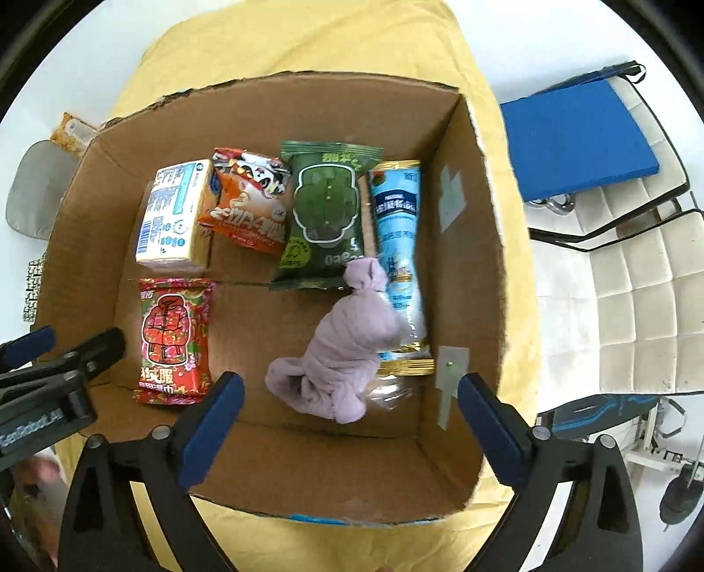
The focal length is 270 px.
Query: Depth estimate for the knotted mauve cloth at <347, 352>, please. I need it in centimeters.
Result: Along the camera's viewing axis, the knotted mauve cloth at <347, 352> is 15.7cm out.
Query: Is point <557, 424> nearer the camera than the orange snack bag at <248, 202> is?
Result: nope
Query: Give the 3D distance separating the knotted mauve cloth at <347, 352> and the light-blue pouch at <398, 246>. I need it in centimeters.
Result: As the crow flies, the knotted mauve cloth at <347, 352> to the light-blue pouch at <398, 246> is 8.2cm.
Query: Is point <412, 146> more distant from the camera than 50cm?
Result: nope
Query: Who is nearer to the camera, point <268, 105> or point <256, 142>?
Result: When point <268, 105> and point <256, 142> are compared by distance to the camera, the closer is point <268, 105>.
Query: For this image, determine the depth of the red wet-wipe pack at <174, 339>. I need it in centimeters.
Result: The photo places the red wet-wipe pack at <174, 339> at a depth of 18.1cm.
